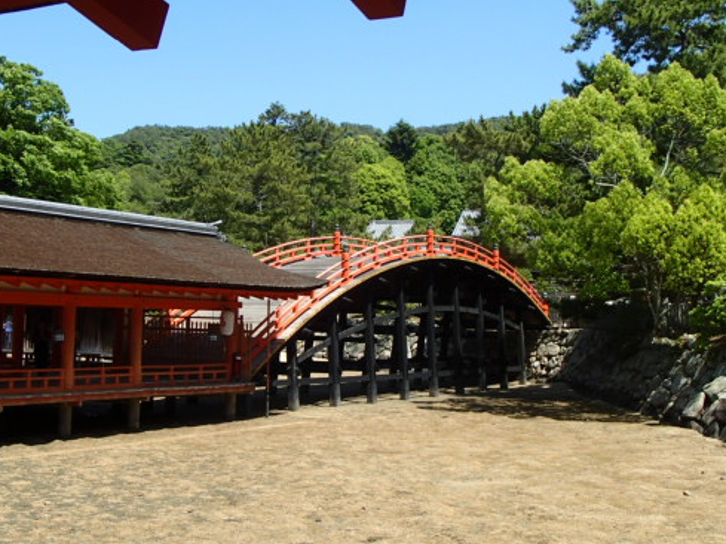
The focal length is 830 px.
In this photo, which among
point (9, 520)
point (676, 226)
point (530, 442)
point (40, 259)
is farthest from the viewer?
point (676, 226)

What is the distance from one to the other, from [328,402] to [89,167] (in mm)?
22262

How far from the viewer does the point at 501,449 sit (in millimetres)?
18570

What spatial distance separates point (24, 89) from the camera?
38257 mm

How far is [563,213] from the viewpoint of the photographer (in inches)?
1116

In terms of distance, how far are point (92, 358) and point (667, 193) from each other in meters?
17.1

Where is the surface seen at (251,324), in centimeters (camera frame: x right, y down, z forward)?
(-338, 160, 2502)

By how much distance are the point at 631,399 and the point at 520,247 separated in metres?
10.2

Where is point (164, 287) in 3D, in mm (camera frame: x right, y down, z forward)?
(-4527, 356, 18699)

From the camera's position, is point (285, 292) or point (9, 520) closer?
point (9, 520)

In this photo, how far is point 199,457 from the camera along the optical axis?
54.1 ft

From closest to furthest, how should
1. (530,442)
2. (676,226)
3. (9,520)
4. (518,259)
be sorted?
(9,520) → (530,442) → (676,226) → (518,259)

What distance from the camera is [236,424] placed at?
21.1 m

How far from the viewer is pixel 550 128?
27.0 m

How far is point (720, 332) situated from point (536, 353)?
628 inches

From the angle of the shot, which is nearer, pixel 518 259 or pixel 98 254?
pixel 98 254

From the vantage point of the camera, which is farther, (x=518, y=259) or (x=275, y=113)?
(x=275, y=113)

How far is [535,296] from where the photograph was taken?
3527cm

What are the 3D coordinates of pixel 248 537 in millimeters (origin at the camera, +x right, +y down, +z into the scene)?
(-1466, 3394, 10599)

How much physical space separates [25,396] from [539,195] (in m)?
17.7

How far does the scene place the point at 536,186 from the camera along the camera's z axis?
90.3ft

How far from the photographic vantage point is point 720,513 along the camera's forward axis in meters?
12.8

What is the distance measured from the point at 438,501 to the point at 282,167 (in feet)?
123
